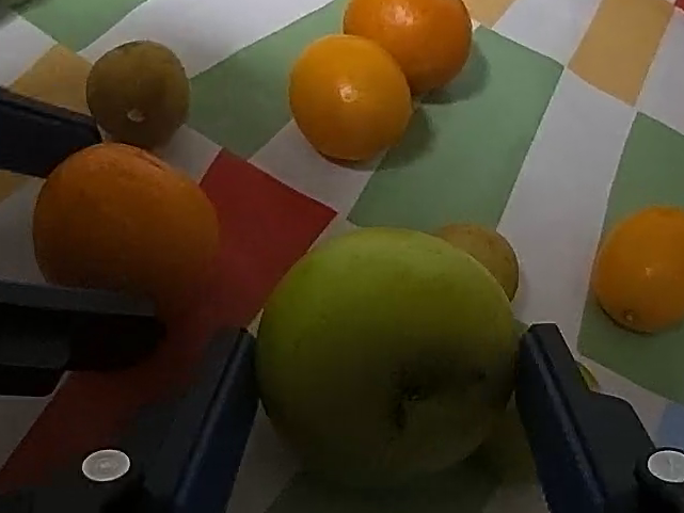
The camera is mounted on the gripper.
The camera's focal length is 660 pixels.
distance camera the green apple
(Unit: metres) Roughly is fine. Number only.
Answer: 0.10
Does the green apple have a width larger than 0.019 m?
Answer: yes
